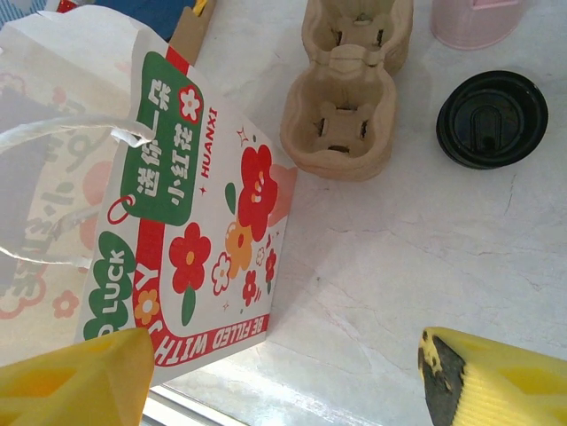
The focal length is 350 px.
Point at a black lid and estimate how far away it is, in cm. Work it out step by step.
Pixel: (492, 120)
Opposite edges: (458, 86), (526, 156)
Size in the image = √((526 - 458)² + (156 - 86)²) = 98 px
Physical size ≈ 9.0 cm
Depth = focal length · physical size / size in the image = 350 · 9.0 / 98 = 32.1 cm
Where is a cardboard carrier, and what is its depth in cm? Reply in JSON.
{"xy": [341, 114], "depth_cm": 37.3}
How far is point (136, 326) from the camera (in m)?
0.19
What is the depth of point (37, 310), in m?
0.26
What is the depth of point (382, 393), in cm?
34.9
